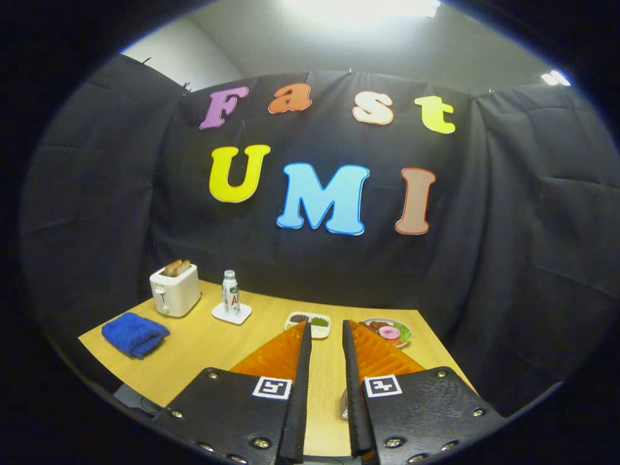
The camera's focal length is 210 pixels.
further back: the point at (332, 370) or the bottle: bottle
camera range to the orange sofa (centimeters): no orange sofa in view
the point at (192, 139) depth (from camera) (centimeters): 90.1
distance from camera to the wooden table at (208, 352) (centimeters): 46.0
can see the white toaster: yes
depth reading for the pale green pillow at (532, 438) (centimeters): no pale green pillow in this image
